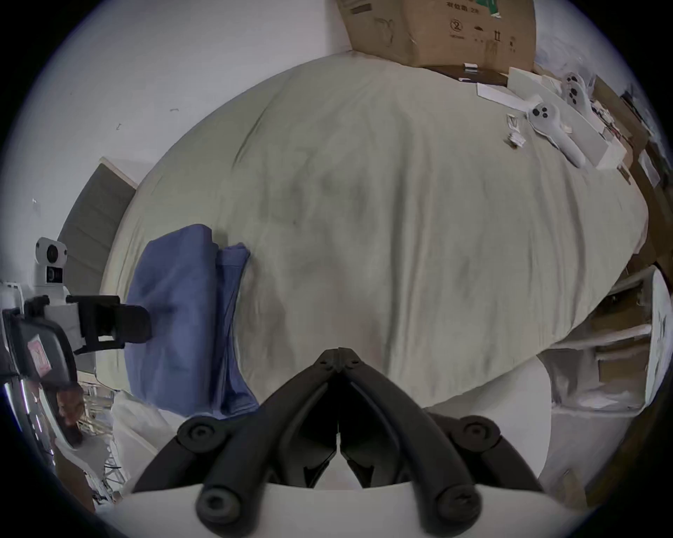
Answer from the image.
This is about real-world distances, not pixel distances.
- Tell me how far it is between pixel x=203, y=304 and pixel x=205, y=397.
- That's roughly 87 mm.
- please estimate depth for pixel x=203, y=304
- 156 mm.
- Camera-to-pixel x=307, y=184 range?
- It's roughly 202 mm from the lens.
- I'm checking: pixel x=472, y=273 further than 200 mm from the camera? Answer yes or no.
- no
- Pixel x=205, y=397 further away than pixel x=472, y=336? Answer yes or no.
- yes
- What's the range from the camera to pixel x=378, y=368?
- It's about 123 mm away.
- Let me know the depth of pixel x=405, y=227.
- I'd estimate 152 mm.
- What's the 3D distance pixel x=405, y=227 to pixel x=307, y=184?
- It's about 116 mm.
